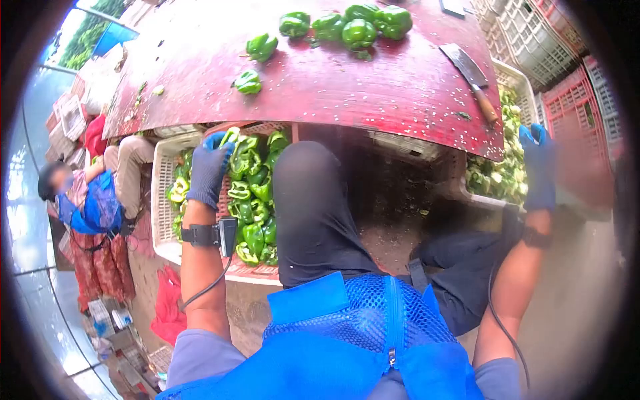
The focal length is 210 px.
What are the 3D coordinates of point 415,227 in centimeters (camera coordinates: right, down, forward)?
(37.0, 8.8, 70.5)

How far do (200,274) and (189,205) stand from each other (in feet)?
0.38

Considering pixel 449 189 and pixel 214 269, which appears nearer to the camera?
pixel 214 269

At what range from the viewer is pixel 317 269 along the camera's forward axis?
347 millimetres

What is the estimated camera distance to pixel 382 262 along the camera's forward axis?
0.72m

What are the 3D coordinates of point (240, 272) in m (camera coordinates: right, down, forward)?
(-0.255, 0.230, 0.628)

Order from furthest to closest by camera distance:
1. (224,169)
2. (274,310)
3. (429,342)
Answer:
(274,310) → (224,169) → (429,342)

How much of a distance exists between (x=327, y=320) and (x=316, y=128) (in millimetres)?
562

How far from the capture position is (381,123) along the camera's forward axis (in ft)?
1.31

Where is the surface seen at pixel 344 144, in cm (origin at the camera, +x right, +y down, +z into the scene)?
(9.3, -20.3, 67.6)

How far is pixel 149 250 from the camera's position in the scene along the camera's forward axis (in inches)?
42.94

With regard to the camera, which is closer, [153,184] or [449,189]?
[449,189]

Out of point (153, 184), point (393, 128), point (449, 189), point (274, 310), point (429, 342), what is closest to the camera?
point (429, 342)

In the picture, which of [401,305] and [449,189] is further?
[449,189]

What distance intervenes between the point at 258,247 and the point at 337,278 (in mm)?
419

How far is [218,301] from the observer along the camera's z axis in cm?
30.3

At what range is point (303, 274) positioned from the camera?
0.35 meters

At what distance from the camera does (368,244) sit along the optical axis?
2.423ft

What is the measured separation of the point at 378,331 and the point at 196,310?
287mm

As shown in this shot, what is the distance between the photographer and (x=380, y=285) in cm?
29.8

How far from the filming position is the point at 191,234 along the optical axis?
28.4cm

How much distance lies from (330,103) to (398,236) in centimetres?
53.5

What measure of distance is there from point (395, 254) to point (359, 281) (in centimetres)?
46.8
